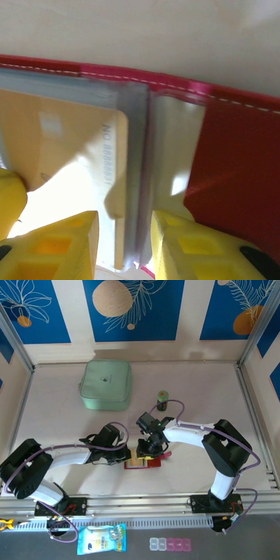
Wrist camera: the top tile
Between the red cover at x=251, y=163 and the spot at x=40, y=205, the more distant from the lens is the spot at x=40, y=205.
Between the spot at x=131, y=195 and the spot at x=189, y=257, the more distant from the lens is the spot at x=131, y=195.
Relative to the camera, the spot at x=79, y=23 sits at a depth of 0.069 metres.
The camera is separated from the spot at x=199, y=213 by 0.079 metres.
Looking through the camera, the spot at x=38, y=127 is about 0.077 metres away.
